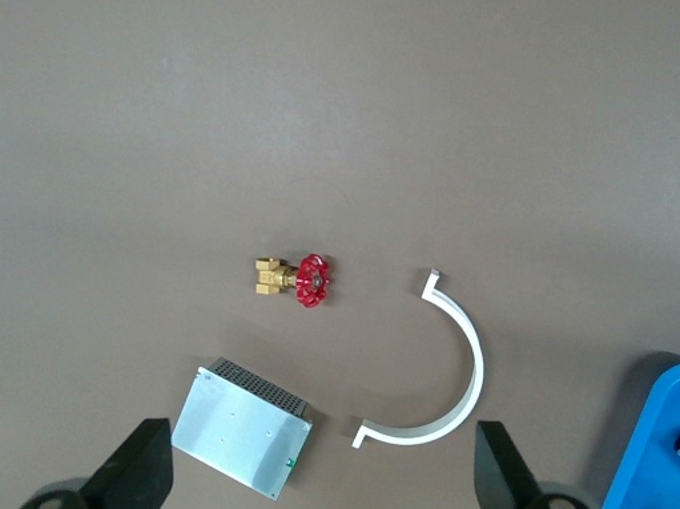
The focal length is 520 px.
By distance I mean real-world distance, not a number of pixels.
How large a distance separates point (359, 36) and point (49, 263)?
1.383ft

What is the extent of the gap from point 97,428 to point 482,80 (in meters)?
0.569

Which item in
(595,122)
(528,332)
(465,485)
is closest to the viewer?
(595,122)

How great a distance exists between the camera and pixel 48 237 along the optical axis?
0.584 metres

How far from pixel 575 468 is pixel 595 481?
23 mm

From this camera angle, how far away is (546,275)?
0.484 m

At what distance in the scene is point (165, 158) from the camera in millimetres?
543

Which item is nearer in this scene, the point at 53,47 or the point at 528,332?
the point at 528,332

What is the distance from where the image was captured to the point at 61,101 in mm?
557

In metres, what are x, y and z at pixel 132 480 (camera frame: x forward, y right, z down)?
(0.125, -0.050, 0.055)

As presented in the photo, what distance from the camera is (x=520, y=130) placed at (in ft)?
1.541

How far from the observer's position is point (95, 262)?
1.894ft

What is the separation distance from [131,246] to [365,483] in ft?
1.181

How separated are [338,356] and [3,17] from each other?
1.662ft

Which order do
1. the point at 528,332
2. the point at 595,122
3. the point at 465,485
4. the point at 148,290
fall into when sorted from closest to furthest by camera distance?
1. the point at 595,122
2. the point at 528,332
3. the point at 465,485
4. the point at 148,290

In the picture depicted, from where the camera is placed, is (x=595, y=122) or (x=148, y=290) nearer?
(x=595, y=122)

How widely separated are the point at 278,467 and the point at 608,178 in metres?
0.426

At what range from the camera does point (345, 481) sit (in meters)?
0.556

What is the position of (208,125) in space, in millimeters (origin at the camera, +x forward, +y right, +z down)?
(529, -134, -132)

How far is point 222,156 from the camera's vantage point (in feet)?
1.740

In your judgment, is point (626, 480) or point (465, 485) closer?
point (626, 480)

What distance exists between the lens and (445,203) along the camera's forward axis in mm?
493

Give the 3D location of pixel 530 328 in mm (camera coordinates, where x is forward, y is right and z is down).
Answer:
(494, 185, 72)
